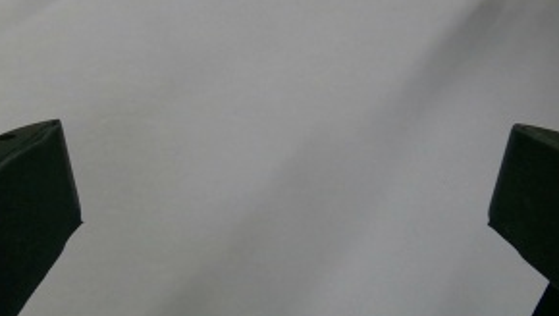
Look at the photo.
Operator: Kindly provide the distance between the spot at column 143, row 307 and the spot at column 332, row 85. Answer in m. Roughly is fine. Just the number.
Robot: 0.13
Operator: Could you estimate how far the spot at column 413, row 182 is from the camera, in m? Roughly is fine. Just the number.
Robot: 0.19
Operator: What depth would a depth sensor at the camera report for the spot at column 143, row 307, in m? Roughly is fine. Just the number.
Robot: 0.15
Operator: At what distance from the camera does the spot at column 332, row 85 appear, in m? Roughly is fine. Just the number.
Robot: 0.21
